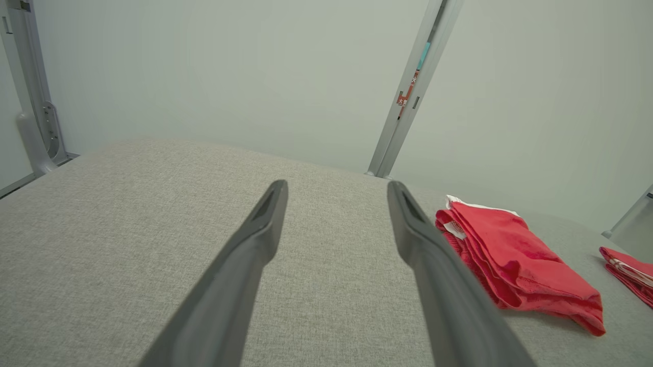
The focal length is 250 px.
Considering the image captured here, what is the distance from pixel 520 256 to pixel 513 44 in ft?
2.044

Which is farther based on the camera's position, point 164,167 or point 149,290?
point 164,167

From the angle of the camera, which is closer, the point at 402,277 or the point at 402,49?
the point at 402,277

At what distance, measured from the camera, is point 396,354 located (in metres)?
0.198

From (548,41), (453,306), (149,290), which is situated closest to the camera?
(453,306)

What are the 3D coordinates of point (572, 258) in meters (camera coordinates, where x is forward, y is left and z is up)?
(0.393, -0.409, -0.140)

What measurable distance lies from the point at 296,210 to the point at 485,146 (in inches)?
27.99

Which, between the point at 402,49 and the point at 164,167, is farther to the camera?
the point at 402,49

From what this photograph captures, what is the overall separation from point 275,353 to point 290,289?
5.3 cm

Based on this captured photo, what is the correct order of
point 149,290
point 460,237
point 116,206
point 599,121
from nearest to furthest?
point 149,290
point 116,206
point 460,237
point 599,121

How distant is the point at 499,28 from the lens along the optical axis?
24.30 inches

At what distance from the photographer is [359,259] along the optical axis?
273 millimetres

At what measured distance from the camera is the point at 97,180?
0.297 m

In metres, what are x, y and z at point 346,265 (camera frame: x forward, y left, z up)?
(0.262, -0.022, -0.096)

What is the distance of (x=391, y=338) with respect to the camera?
208 millimetres

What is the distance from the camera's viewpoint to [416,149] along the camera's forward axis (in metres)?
0.774

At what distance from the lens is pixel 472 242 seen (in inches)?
11.02

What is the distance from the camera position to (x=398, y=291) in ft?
0.817

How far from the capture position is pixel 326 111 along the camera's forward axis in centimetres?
71.7

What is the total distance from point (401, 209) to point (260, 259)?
0.050 meters

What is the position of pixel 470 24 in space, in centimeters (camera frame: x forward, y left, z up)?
(61.4, -36.5, 38.1)

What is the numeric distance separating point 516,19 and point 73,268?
3.066 feet

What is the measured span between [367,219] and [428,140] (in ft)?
1.704
